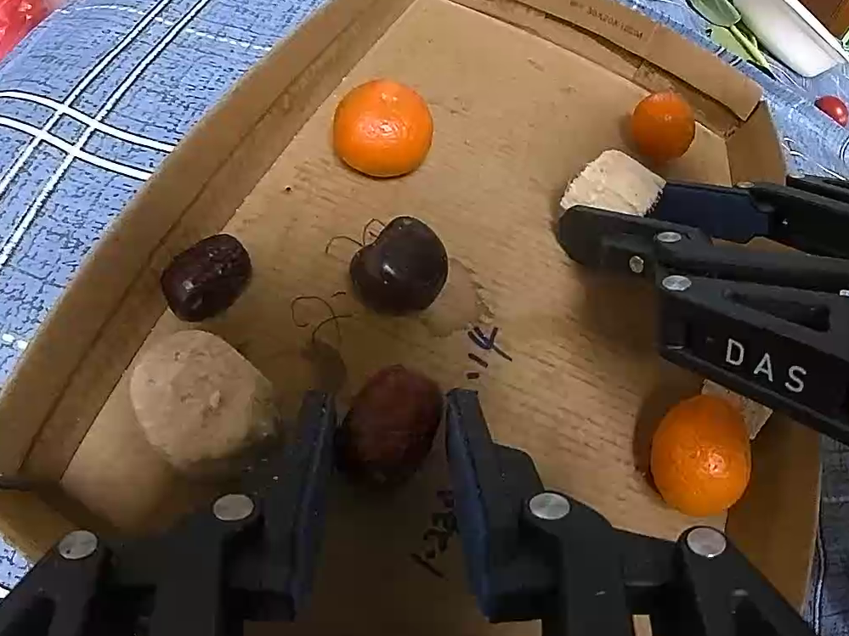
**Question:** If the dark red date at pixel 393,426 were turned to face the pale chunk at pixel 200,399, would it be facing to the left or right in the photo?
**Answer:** left

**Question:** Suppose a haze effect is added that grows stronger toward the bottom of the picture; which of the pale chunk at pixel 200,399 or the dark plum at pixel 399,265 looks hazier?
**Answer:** the pale chunk

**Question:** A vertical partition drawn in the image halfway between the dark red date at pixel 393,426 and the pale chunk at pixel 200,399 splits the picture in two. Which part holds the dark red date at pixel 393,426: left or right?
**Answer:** right

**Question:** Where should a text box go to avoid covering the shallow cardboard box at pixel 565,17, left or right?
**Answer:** left

